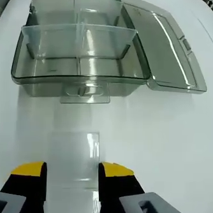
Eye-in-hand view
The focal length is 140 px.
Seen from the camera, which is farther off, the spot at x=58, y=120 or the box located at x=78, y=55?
That would be the box located at x=78, y=55.
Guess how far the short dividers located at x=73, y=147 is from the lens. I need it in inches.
4.9 in or so.
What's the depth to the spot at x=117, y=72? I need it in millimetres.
About 156 mm from the camera.
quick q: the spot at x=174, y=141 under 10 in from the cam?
Yes.
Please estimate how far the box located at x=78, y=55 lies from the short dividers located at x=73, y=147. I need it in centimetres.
About 10.3 cm apart.
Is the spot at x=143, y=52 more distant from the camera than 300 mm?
No.
